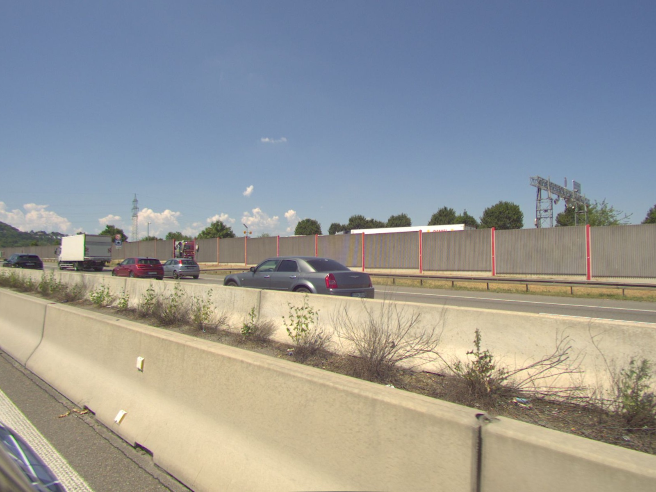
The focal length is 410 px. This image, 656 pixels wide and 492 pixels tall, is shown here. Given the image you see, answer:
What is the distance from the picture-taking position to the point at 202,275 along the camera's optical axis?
29294 millimetres

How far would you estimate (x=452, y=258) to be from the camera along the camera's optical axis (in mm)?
31073

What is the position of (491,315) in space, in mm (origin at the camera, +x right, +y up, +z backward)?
(4374, -1805, -10776)

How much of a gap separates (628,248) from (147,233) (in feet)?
215

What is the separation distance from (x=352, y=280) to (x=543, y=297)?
13.0 metres

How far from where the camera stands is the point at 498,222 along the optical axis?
77.0m

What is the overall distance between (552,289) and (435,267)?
414 inches

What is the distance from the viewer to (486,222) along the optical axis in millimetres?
77179

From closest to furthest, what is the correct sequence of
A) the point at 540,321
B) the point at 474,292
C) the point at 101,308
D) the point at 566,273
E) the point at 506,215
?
the point at 540,321 < the point at 101,308 < the point at 474,292 < the point at 566,273 < the point at 506,215

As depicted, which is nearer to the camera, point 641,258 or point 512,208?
point 641,258

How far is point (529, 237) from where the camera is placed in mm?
27347

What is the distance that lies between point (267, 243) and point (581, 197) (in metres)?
31.4

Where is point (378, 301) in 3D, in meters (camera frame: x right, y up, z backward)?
(1.09, -1.17, -8.81)

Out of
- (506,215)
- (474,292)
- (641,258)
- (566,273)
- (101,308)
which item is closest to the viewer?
(101,308)

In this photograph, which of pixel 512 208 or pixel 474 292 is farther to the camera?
pixel 512 208

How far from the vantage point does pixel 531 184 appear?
2687 cm

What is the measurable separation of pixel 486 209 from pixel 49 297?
7667 centimetres

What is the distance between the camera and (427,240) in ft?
107

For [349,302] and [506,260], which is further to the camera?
[506,260]

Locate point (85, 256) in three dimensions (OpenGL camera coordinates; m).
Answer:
(-23.39, -0.94, -40.43)

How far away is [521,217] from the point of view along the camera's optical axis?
255ft

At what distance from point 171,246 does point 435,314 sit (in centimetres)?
5747

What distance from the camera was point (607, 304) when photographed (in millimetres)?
15067
